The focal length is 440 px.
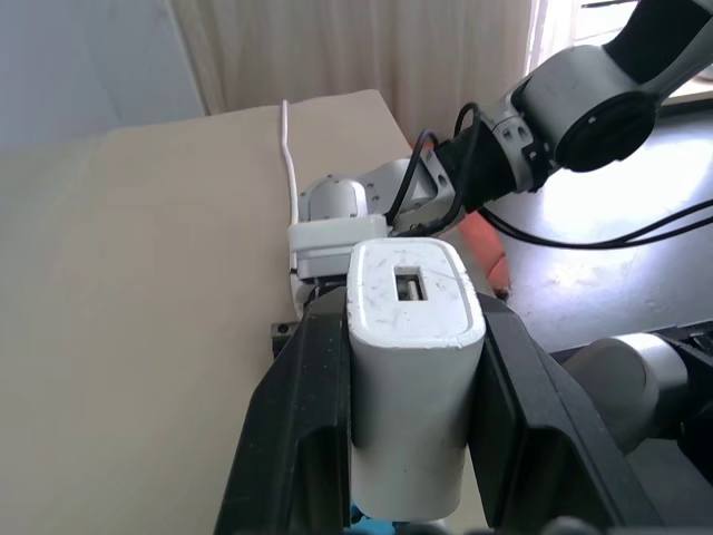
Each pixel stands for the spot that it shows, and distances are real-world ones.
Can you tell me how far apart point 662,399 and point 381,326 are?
38.9cm

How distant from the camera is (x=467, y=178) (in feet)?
0.990

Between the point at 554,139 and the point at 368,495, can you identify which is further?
the point at 554,139

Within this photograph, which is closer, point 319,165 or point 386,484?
point 386,484

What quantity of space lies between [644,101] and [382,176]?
170 millimetres

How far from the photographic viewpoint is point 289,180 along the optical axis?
0.510 m

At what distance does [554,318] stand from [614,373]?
3.121ft

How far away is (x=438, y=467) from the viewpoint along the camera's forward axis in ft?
0.265

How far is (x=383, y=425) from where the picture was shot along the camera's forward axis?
7.6cm

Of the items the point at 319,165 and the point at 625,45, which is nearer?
the point at 625,45

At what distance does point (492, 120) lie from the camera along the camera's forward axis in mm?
300

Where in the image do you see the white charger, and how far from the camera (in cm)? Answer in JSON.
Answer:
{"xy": [409, 367], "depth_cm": 6.8}

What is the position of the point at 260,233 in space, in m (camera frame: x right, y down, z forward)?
(-0.095, -0.035, 0.433)

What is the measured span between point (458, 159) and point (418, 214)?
4.7 centimetres

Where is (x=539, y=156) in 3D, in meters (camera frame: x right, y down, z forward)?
(0.121, -0.074, 0.288)

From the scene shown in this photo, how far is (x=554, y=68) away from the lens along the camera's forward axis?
0.285 m

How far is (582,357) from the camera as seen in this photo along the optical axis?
1.356ft

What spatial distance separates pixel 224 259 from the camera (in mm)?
407
